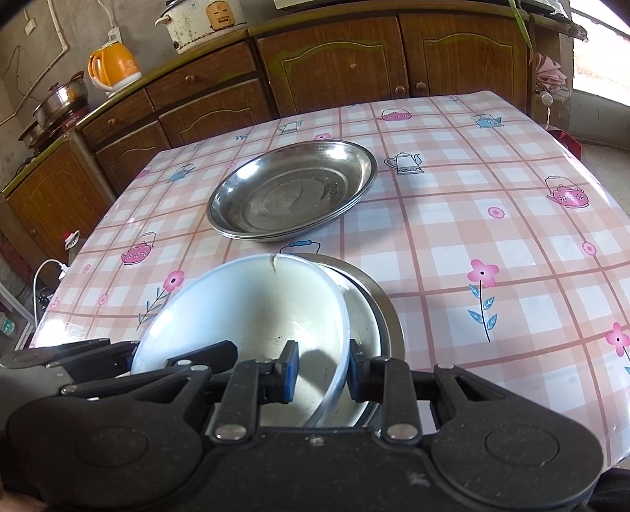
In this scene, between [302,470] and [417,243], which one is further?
[417,243]

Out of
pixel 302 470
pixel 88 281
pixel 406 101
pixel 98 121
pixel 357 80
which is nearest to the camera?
pixel 302 470

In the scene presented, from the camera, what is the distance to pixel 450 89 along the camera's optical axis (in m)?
0.568

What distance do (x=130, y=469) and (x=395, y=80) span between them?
0.778 m

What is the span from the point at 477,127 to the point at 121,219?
621 mm

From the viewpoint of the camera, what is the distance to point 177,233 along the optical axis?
0.357 meters

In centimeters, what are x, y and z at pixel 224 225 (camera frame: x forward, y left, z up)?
(29.6, 9.7, 5.3)

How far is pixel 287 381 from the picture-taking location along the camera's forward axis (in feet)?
0.303

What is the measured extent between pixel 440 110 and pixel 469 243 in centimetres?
34.9

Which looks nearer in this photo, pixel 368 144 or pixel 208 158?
pixel 368 144

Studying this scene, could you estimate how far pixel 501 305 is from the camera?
0.610ft

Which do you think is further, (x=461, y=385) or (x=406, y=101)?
(x=406, y=101)

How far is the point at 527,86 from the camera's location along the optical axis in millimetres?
497

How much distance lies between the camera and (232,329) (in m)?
0.158

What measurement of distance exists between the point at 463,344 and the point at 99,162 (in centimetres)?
118.9

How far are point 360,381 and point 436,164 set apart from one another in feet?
1.043

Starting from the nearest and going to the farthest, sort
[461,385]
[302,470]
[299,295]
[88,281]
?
[302,470], [461,385], [299,295], [88,281]

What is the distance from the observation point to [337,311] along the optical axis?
0.386 feet

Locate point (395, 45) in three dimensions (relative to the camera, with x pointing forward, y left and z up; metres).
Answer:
(0.508, -0.185, 0.537)

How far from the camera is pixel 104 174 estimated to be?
84.3 centimetres

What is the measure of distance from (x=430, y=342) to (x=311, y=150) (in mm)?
293

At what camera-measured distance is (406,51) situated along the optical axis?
51.6cm

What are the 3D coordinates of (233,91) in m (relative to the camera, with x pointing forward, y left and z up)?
(0.643, 0.219, 0.490)
